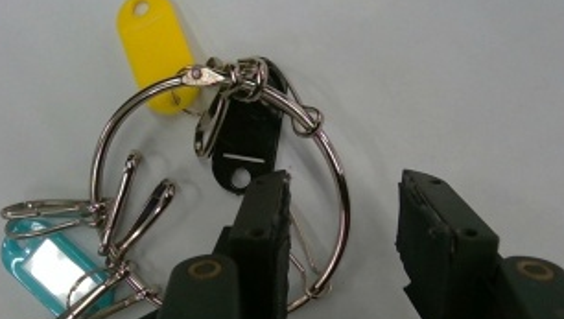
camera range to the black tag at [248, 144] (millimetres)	138
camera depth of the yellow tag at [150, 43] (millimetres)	146
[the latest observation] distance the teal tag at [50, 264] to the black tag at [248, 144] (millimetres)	84
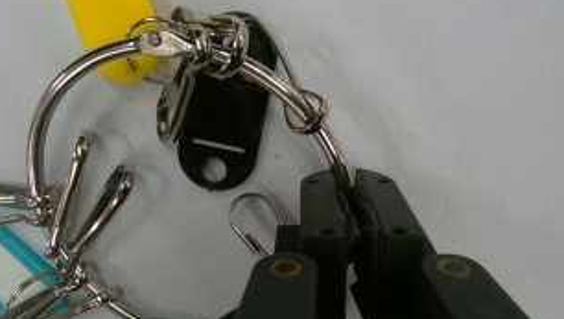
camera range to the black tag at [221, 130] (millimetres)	110
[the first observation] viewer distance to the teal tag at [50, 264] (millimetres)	148
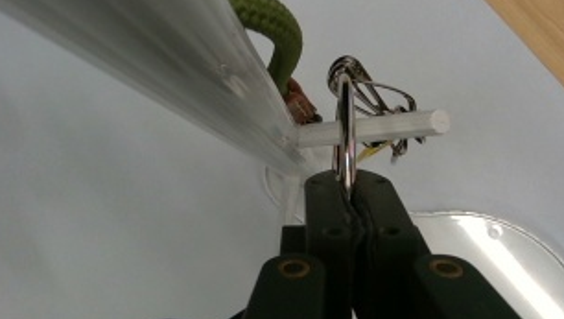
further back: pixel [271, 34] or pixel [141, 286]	pixel [141, 286]
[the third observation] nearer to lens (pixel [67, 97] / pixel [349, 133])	pixel [349, 133]
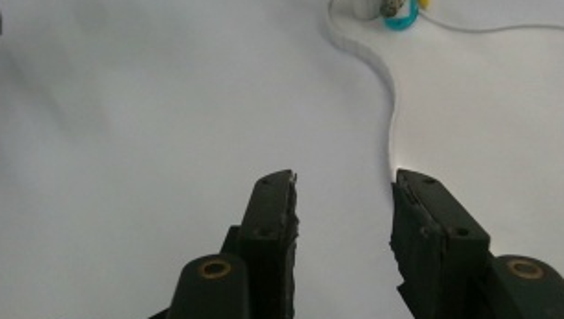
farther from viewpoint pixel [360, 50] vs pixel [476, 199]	pixel [360, 50]
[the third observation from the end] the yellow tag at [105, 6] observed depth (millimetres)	113
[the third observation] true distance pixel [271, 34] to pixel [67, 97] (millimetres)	274
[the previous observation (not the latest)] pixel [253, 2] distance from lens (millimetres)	82
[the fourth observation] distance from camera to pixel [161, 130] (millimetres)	295
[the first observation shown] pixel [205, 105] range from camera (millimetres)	142
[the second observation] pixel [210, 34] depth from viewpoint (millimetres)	89
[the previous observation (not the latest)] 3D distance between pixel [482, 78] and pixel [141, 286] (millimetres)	276
